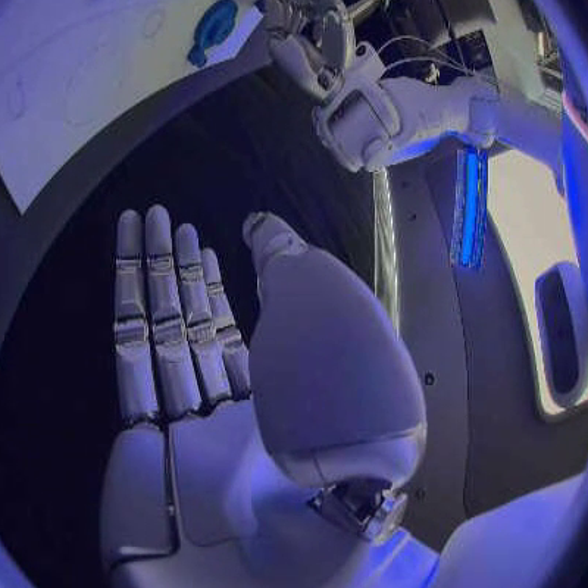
Estimate how far from the lens the spot at pixel (156, 78) is.
Answer: 13.1 centimeters.
Say the depth of the spot at pixel (143, 96).
Answer: 13.2 centimeters.
Estimate how far from the lens the spot at pixel (135, 137) is.
Answer: 19.4 centimeters.
Tell me: the spot at pixel (130, 131) or the spot at pixel (124, 106), which is nearer the camera?
Answer: The spot at pixel (124, 106).
Find the real distance, not the image one, between the spot at pixel (156, 78) and the spot at pixel (130, 131).
Answer: 8.3 centimeters.
Please determine how far apart the spot at pixel (143, 96) and the spot at pixel (124, 106) are.
Answer: 3.0 centimeters.
